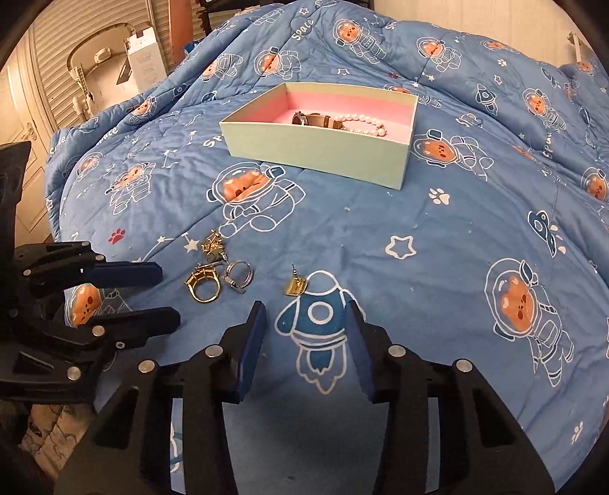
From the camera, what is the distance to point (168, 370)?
0.219 feet

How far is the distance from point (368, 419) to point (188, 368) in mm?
84

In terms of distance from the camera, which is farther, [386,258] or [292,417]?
[386,258]

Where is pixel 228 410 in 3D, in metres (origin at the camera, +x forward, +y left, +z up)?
(0.092, 0.038, -0.083)

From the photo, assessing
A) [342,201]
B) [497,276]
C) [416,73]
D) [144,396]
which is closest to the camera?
[144,396]

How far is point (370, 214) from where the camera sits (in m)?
0.174

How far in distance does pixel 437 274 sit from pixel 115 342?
0.191m

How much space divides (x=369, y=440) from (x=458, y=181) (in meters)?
0.228

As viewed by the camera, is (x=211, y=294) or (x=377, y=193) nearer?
(x=211, y=294)

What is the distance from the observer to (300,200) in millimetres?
192

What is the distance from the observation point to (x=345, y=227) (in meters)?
0.167

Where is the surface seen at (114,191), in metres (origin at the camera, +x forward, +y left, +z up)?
(0.237, 0.259, 0.075)

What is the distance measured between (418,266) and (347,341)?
69mm

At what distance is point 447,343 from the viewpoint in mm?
106

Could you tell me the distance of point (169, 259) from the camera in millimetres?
161

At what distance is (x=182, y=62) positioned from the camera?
0.465 metres

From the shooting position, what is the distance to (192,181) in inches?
8.91
